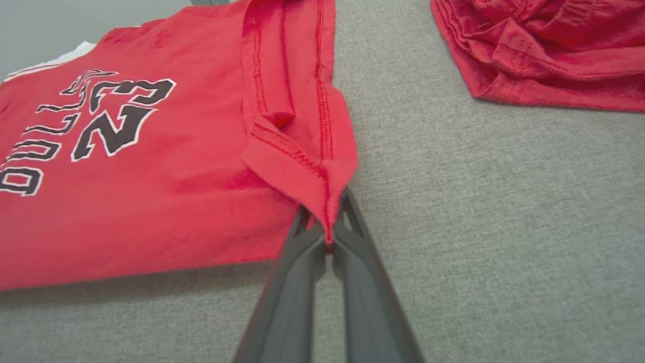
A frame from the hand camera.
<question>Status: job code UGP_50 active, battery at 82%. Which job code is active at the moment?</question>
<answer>UGP_50</answer>
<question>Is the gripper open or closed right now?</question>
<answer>It is closed, pinching some fabric.</answer>
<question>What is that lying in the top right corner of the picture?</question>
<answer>A crumpled piece of red fabric</answer>
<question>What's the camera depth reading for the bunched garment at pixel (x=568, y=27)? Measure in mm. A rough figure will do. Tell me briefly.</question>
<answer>The depth is 163 mm.</answer>
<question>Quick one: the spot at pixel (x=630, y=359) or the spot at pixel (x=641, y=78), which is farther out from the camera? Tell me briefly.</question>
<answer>The spot at pixel (x=641, y=78) sits farther back.</answer>
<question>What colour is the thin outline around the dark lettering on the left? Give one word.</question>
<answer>White</answer>
